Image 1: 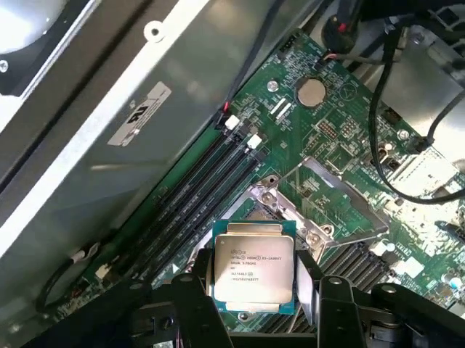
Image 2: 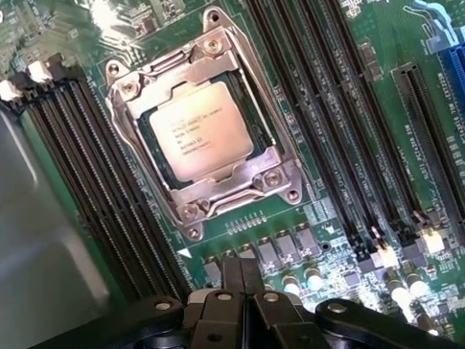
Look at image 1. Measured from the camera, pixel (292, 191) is 21.8 cm away.
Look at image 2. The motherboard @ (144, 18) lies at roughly 18.2 cm from the camera.
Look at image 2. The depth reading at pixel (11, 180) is 18.4 cm.
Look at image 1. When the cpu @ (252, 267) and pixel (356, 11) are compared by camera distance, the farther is pixel (356, 11).
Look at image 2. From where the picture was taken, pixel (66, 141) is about 19.8 cm away.
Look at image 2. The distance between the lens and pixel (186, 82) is 18.1 cm.
